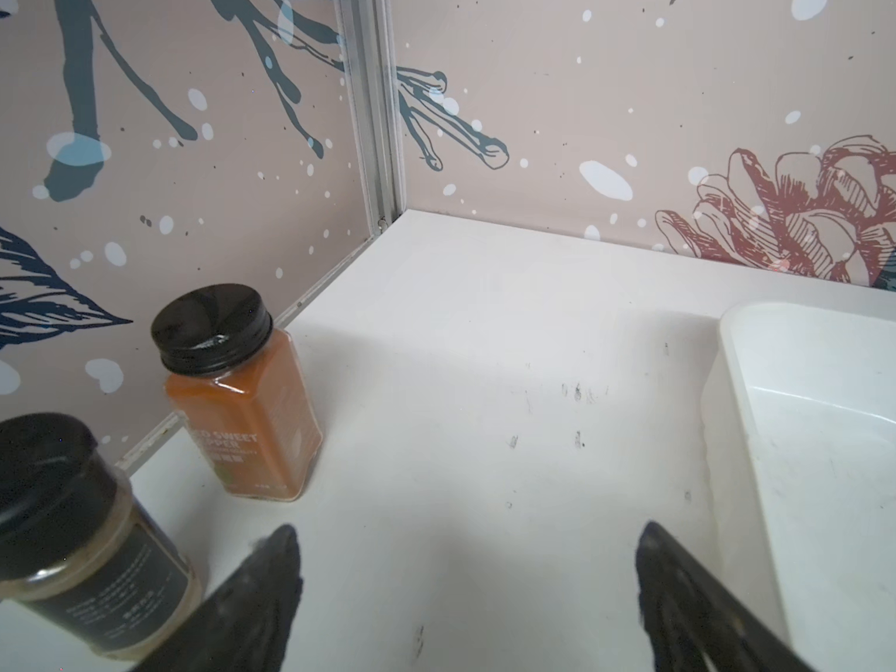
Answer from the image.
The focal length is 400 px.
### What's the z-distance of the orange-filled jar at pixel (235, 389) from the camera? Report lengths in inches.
6.5 inches

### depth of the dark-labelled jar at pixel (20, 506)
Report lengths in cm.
10.7 centimetres

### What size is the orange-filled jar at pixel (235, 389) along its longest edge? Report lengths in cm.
10.7 centimetres

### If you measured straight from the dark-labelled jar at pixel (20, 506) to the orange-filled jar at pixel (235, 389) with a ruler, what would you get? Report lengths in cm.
6.6 centimetres

